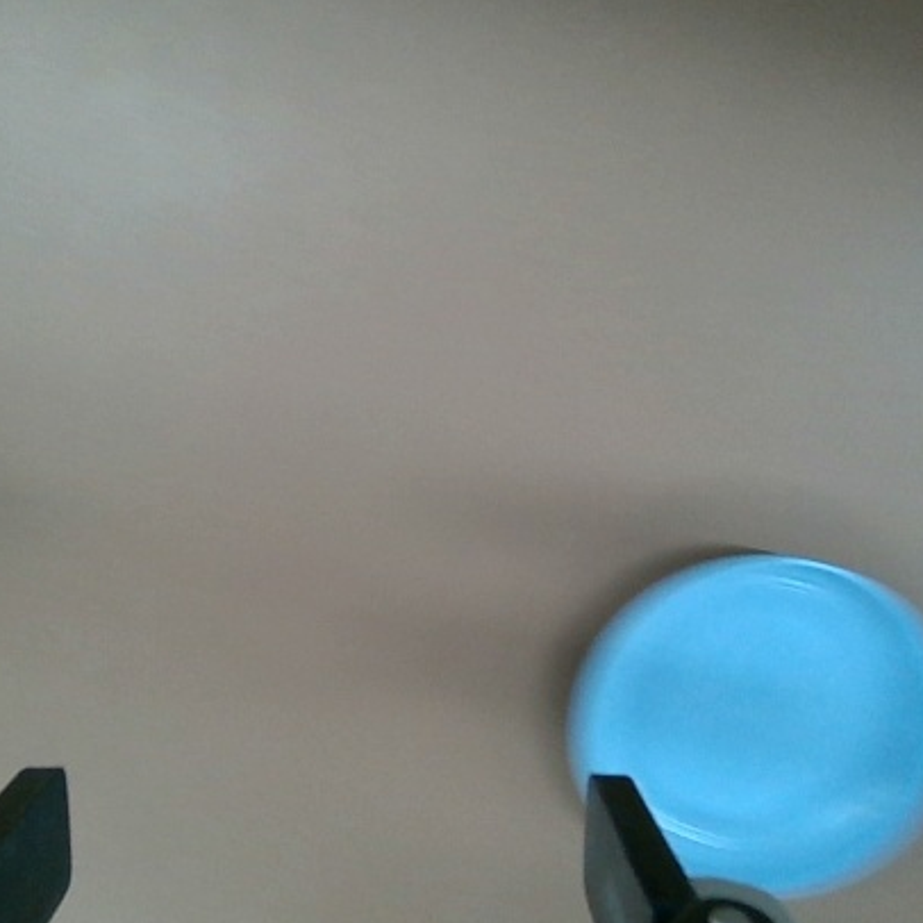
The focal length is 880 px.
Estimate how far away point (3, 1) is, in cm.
45.0
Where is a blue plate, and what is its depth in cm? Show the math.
Location: (767, 717)
Edge pixels: (621, 611), (919, 824)
Size in pixels = sqrt((919 - 621)**2 + (824 - 611)**2) = 366 px
True size ~ 20.2 cm
Distance = focal length * true size / size in pixels = 880 * 20.2 / 366 = 48.6 cm
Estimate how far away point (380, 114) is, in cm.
45.2
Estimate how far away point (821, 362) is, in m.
0.464
